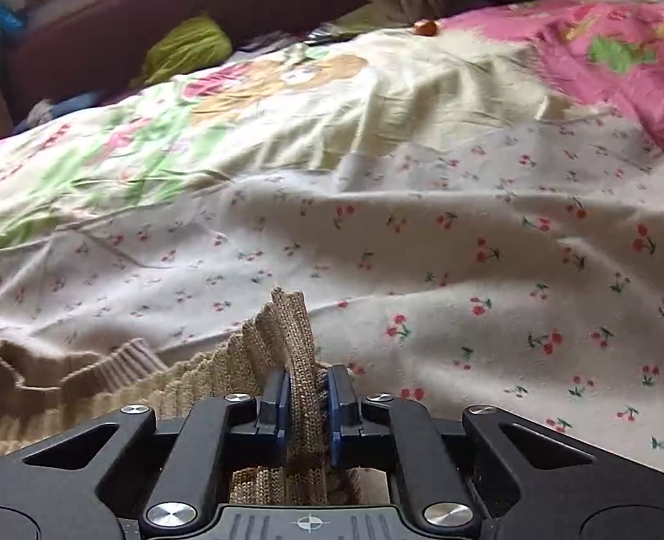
<question>At what distance from the camera does the point at 402,426 appear?
A) 0.086 m
B) 0.139 m
C) 0.053 m</question>
<answer>A)</answer>
<question>Depth of the point at 133,71 from the viewer?
A) 1.756 m
B) 3.841 m</question>
<answer>A)</answer>
<question>More than 1 m between the camera and the point at 203,130?
A) No
B) Yes</question>
<answer>A)</answer>
<question>What's the range from the camera to the point at 433,119?
A) 0.122 m
B) 0.444 m
C) 0.846 m
D) 0.233 m</question>
<answer>B)</answer>
<question>The point at 399,339 and the point at 72,63: which one is nearer to the camera?
A) the point at 72,63
B) the point at 399,339</question>
<answer>B)</answer>
<question>is the point at 37,267 closer than 0.94 m to the camera
A) No
B) Yes</question>
<answer>B)</answer>
